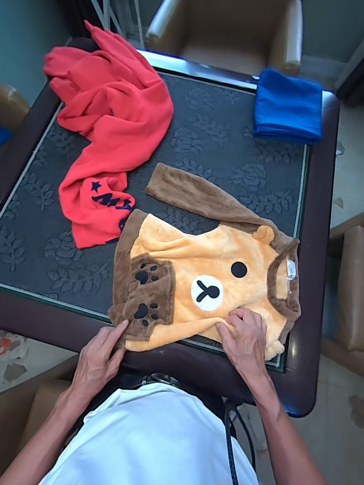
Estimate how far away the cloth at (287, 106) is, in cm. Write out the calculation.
Edges: (273, 69), (273, 138)
Actual size ≈ 20.7 cm
Apparent size = 138 - 69 = 69 px
Focal length ≈ 200 px
Depth = focal length * actual size / apparent size = 200 * 20.7 / 69 = 60.0 cm
